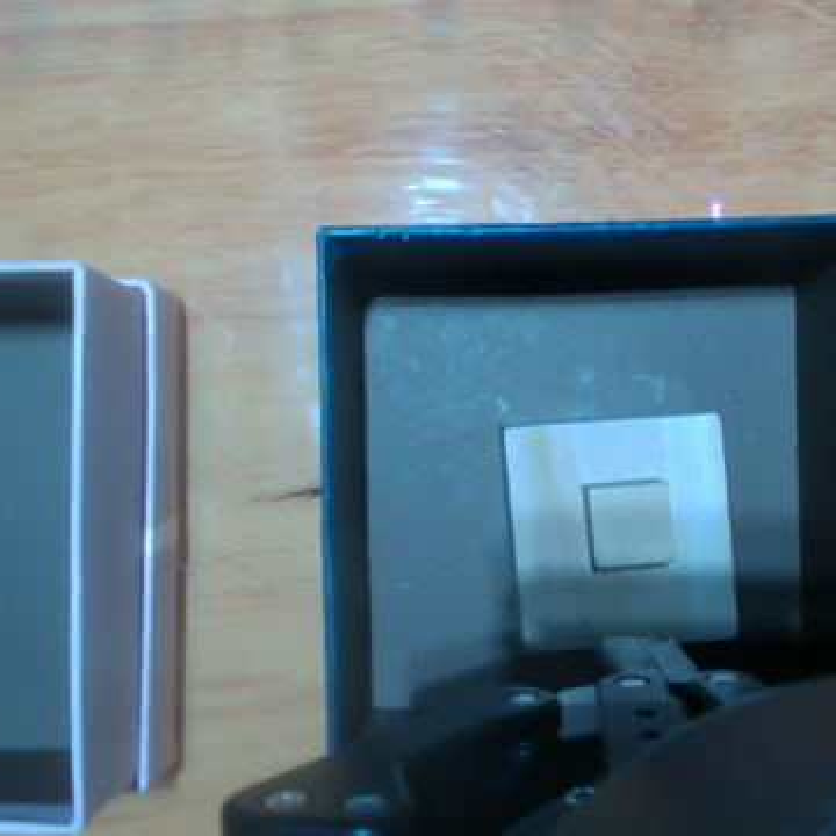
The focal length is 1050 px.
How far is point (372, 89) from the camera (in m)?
0.350
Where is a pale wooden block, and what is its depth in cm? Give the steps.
Location: (588, 465)
Endpoints: (513, 540), (726, 525)
Size in pixels = sqrt((726 - 513)**2 + (540 - 525)**2) = 214 px
True size ~ 5.6 cm
Depth = focal length * true size / size in pixels = 1050 * 5.6 / 214 = 27.5 cm
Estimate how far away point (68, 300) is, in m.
0.315
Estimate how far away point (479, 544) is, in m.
0.340
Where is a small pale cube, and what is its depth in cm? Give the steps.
Location: (628, 507)
Endpoints: (625, 484), (635, 567)
Size in pixels = sqrt((635 - 625)**2 + (567 - 484)**2) = 84 px
True size ~ 2.2 cm
Depth = focal length * true size / size in pixels = 1050 * 2.2 / 84 = 27.5 cm
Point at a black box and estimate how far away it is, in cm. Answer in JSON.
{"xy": [500, 326], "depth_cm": 34.1}
